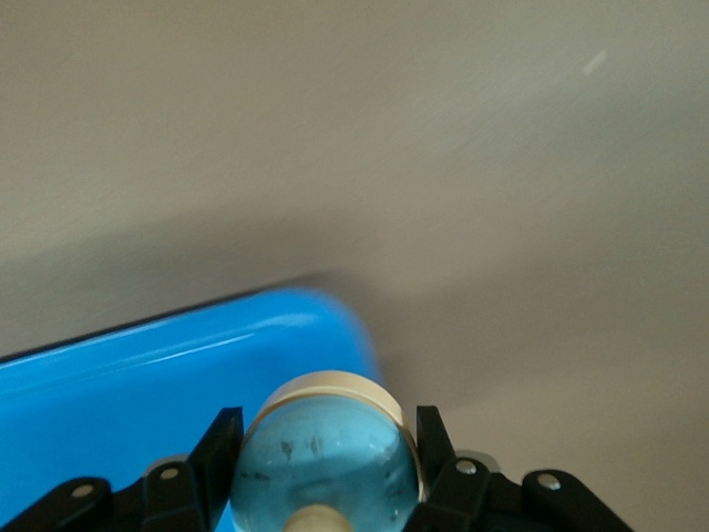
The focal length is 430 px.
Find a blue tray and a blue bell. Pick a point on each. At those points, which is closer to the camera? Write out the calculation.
Blue tray: pixel (111, 376), depth ≈ 22.4 cm
Blue bell: pixel (328, 470), depth ≈ 11.7 cm
Compare the depths: 11.7 < 22.4
Answer: blue bell
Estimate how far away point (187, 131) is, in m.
0.208
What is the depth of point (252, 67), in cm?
20.5
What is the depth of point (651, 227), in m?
0.229
